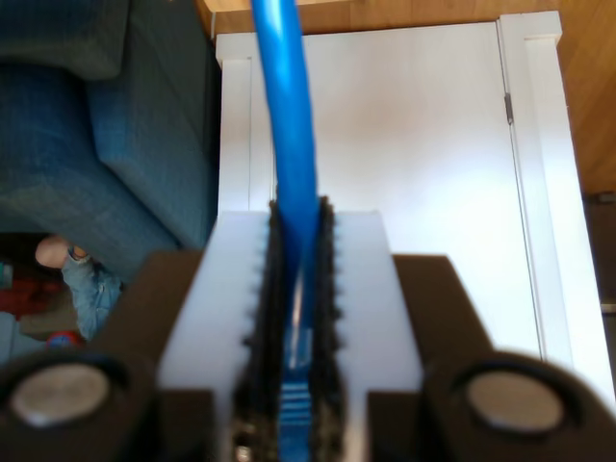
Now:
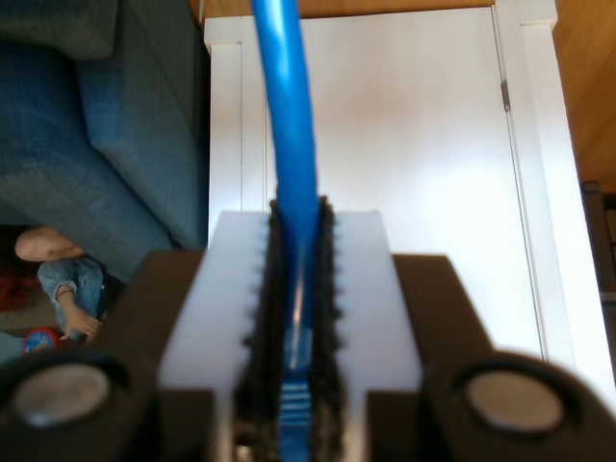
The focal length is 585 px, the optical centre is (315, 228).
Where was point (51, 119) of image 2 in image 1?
[60, 136]
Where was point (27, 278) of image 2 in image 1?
[49, 284]
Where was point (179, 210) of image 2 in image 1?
[186, 220]
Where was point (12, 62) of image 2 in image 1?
[24, 83]
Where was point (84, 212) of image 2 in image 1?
[92, 222]
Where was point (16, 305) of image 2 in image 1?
[39, 310]
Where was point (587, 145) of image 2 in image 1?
[599, 156]
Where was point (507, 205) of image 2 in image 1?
[509, 216]
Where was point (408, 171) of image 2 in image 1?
[411, 183]
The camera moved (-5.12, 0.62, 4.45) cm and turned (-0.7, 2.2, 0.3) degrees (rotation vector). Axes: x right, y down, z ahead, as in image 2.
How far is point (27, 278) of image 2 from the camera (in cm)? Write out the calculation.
Same point in image 1: (49, 284)
Lens distortion: small
With the camera's turn undone = (49, 284) rotated by (0.7, -2.2, -0.3) degrees = (22, 279)
Disparity in x = 22 − 27 = -5 px, too small to triangulate
Estimated depth ≈ 309.3 cm
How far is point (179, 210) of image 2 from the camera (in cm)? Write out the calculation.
Same point in image 1: (186, 220)
Lens distortion: small
With the camera's turn undone = (186, 220) rotated by (0.7, -2.2, -0.3) degrees = (162, 213)
Disparity in x = 162 − 179 = -17 px
Pixels from centre = 162 − 315 = -153 px
Depth = (focal length × move right − pixels from centre × move ahead) / disparity = (585 × (-5.12) − (-153) × 4.45) / (-17) = (-2995.2 − (-680.85)) / (-17) = -2314.35 / (-17) = 136.1 cm
